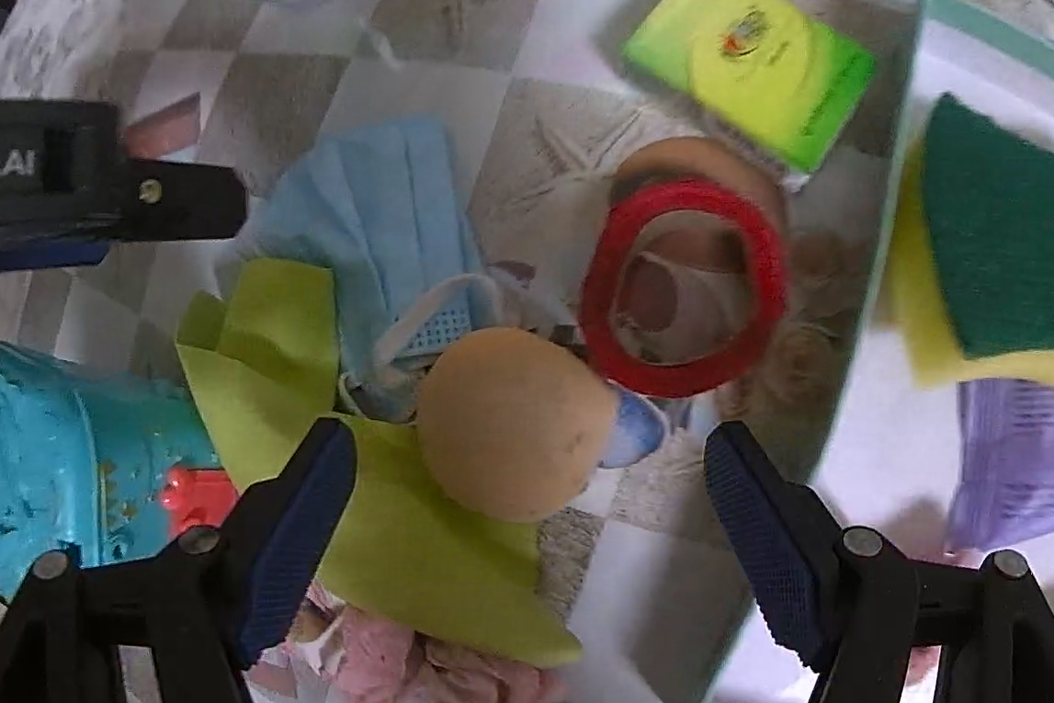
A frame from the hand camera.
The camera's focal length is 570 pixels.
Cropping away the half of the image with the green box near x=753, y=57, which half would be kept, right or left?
left
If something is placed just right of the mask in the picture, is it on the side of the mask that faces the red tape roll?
yes
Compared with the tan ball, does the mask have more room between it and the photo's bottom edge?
yes
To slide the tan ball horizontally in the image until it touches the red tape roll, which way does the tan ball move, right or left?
right
